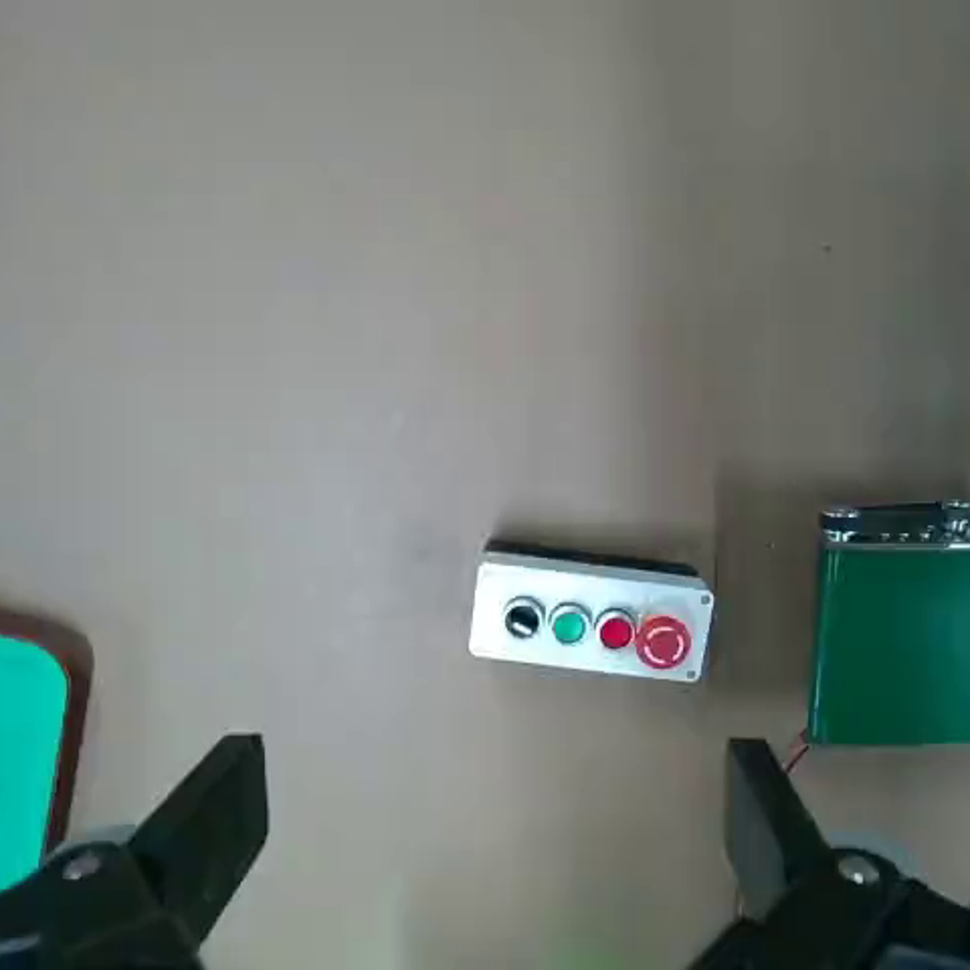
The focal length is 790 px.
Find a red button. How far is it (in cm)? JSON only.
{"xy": [663, 637], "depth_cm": 54.7}
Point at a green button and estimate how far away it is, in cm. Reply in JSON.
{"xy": [568, 627], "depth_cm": 55.4}
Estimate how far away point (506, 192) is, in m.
0.572
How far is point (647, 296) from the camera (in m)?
0.587
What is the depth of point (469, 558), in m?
0.622
